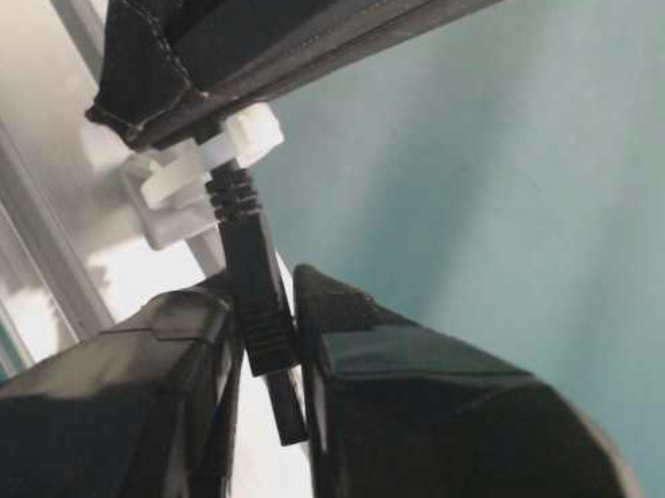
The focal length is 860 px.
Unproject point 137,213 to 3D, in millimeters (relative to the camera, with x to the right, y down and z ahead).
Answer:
(-40, -7, 176)

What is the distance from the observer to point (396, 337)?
0.334ft

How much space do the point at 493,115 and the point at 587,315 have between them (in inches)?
2.69

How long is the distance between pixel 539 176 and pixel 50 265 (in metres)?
0.162

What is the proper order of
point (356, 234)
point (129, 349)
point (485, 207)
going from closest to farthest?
point (129, 349), point (356, 234), point (485, 207)

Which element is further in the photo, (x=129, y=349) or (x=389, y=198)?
(x=389, y=198)

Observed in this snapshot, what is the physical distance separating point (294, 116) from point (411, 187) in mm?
40

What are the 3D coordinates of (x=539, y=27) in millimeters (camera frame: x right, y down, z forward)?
(68, -73, 288)

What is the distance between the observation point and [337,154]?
23.7 cm

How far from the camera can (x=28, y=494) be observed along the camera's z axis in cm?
6.1

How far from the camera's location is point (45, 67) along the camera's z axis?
17.3cm

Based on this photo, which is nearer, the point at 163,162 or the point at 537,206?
the point at 163,162

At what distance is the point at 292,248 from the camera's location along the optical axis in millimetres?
224

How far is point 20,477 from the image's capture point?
6.3 cm

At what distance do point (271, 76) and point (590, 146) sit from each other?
0.189 m

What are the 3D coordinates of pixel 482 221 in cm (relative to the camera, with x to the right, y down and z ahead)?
(4.4, -0.8, 25.7)

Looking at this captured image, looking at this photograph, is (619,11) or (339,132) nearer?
(339,132)

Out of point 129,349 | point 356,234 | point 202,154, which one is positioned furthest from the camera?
point 356,234

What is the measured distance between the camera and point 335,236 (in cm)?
23.1

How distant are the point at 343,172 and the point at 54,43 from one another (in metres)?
0.089

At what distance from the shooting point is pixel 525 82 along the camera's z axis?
279 millimetres

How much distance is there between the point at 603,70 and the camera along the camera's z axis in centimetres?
29.8

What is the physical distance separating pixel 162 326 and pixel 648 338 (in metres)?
0.211
